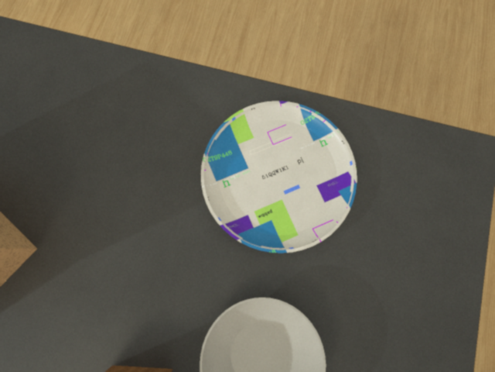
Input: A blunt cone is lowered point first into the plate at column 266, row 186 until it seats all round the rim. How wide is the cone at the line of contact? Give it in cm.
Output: about 13.1cm
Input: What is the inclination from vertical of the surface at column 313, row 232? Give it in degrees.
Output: about 60°
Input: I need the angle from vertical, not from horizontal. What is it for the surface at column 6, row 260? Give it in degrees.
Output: about 0°
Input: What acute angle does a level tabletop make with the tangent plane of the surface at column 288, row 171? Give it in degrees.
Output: about 0°
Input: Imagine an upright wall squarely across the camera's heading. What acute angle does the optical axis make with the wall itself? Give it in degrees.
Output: about 12°
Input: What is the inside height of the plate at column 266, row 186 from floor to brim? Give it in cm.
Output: about 0.9cm
